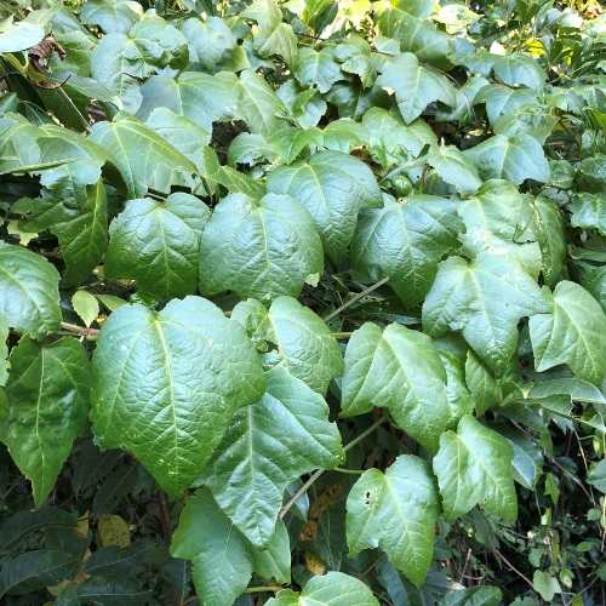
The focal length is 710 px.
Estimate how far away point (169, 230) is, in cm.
46.3
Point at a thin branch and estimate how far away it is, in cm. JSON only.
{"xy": [355, 298], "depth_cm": 55.1}
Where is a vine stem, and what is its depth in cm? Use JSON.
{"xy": [322, 469], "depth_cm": 47.9}
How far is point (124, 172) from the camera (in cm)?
48.2
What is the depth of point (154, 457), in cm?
40.8
